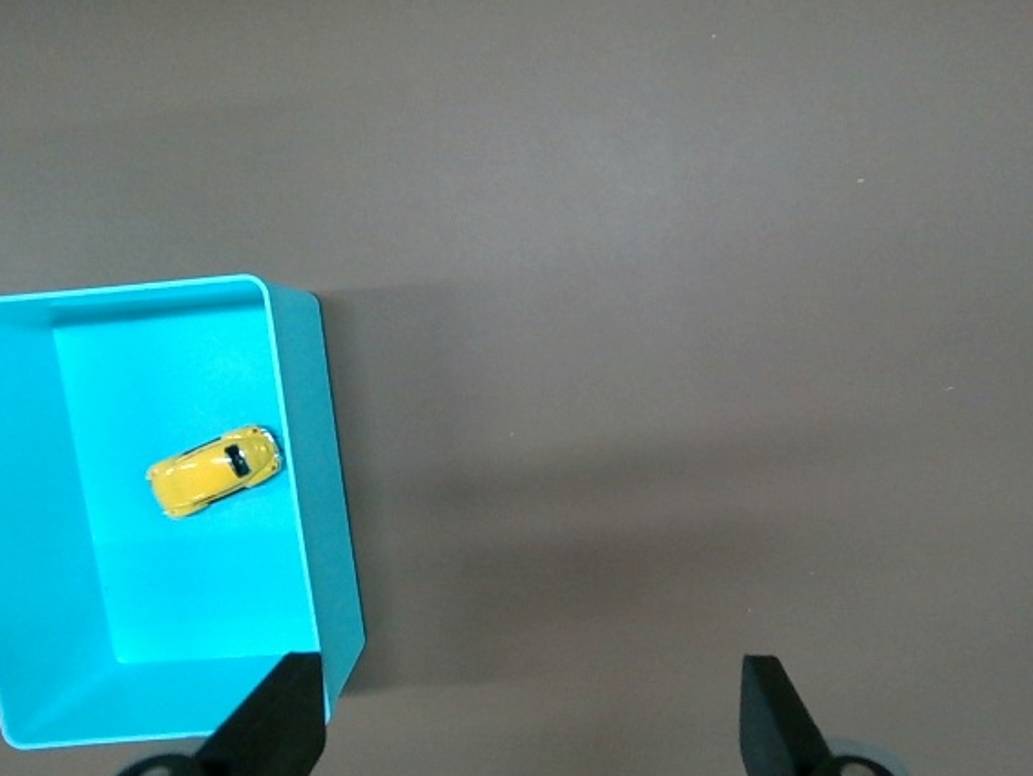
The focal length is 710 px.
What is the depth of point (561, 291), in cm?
54.8
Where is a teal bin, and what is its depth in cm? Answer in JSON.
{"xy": [139, 621], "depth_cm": 60.2}
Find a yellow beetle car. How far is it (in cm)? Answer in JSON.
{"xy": [232, 464], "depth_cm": 54.2}
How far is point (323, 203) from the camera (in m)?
0.546
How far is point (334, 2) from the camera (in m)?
0.524
